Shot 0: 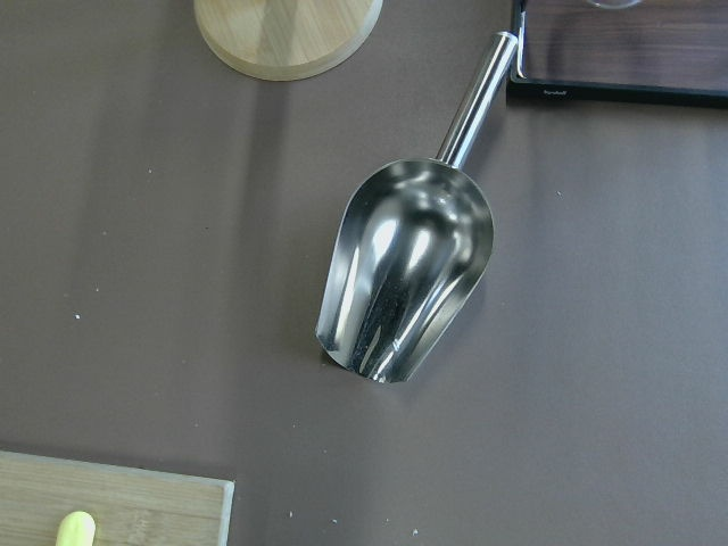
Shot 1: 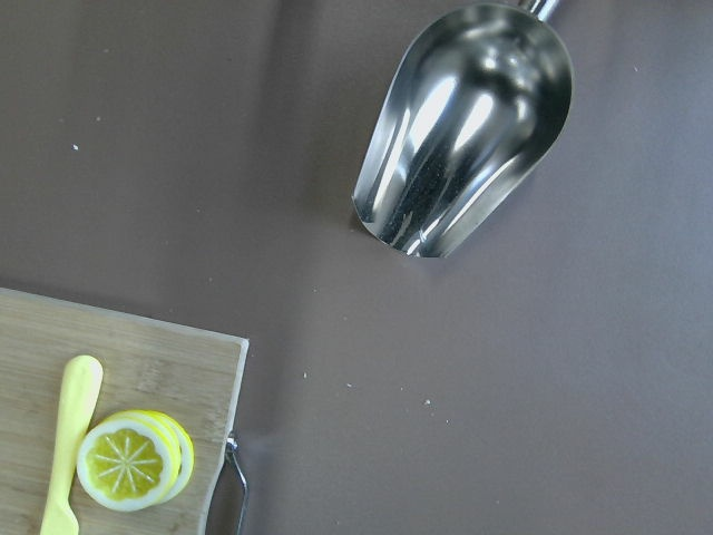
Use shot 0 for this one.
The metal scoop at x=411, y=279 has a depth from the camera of 34.4 cm.
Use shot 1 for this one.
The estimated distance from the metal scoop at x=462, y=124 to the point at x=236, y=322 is 18.6 cm.
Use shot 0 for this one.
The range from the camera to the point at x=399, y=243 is 34.9 cm.
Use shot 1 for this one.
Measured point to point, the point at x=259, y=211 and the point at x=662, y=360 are 27.5 cm apart.
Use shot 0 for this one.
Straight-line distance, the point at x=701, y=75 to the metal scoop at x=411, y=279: 25.8 cm.
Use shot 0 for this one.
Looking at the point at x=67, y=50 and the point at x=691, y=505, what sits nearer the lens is the point at x=691, y=505.
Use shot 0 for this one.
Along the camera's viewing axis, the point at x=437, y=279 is 34.1 cm out.
